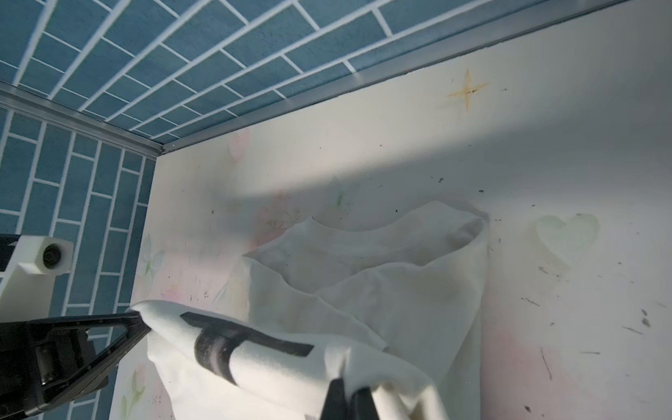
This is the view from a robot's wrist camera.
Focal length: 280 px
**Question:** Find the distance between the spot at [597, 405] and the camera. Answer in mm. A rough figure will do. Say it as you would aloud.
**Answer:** One hundred fifty-one millimetres.

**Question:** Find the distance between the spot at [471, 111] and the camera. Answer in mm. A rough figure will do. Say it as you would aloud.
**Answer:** Two hundred thirty-nine millimetres.

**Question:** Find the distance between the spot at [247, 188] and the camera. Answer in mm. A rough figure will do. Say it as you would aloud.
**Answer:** Four hundred twelve millimetres.

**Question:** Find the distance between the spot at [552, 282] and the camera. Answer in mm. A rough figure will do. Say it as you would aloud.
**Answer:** One hundred seventy-nine millimetres.

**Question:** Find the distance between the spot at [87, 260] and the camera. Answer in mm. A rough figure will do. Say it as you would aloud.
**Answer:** Five hundred eighty millimetres.

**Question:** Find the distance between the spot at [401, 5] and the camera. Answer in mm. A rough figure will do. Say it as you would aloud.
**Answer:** Two hundred sixty-five millimetres.

